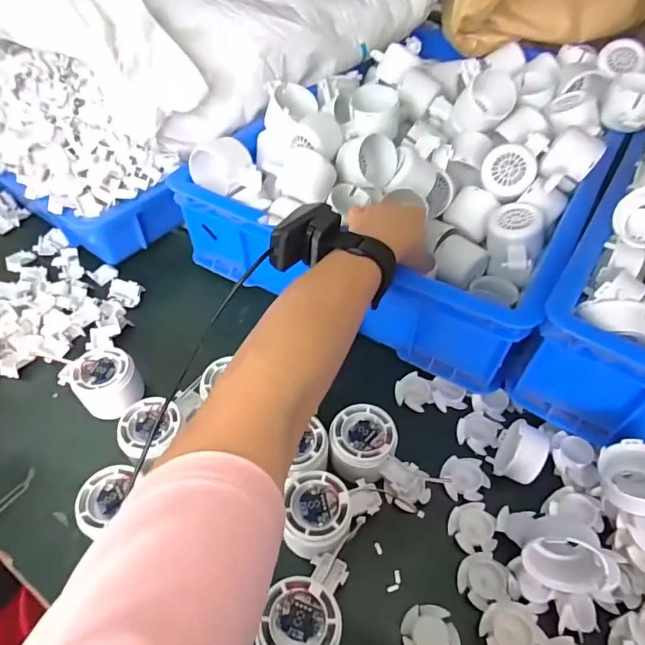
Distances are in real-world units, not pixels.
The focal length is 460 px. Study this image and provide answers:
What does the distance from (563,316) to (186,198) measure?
0.403 meters

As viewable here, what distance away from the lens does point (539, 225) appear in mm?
499

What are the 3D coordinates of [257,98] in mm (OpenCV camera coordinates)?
(-86, -291, 618)

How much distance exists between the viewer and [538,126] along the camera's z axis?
0.567 meters

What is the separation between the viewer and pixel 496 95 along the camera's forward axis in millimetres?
585

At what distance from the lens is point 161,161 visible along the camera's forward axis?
592 millimetres

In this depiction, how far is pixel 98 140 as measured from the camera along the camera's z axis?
582 mm

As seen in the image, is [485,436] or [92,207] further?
[92,207]

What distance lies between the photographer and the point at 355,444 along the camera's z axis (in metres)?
0.392

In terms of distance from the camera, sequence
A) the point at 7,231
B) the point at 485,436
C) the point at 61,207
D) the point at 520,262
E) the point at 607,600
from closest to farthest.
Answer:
the point at 607,600 → the point at 485,436 → the point at 520,262 → the point at 61,207 → the point at 7,231

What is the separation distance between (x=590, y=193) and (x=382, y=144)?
0.756 ft

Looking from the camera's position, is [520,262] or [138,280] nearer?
[520,262]

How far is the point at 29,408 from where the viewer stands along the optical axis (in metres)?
0.470

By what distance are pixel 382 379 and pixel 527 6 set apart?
0.597m

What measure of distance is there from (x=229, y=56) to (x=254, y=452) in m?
0.571

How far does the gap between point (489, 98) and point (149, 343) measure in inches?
20.13

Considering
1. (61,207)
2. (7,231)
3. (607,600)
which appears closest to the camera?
(607,600)

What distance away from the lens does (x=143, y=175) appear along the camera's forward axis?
58.3cm

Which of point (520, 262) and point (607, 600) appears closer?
point (607, 600)

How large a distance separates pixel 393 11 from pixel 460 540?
0.696 metres

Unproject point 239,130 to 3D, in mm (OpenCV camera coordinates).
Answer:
(-108, -248, 610)

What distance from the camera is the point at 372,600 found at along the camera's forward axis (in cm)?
35.5

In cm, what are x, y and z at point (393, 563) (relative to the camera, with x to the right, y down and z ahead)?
(5.9, 20.0, 37.2)
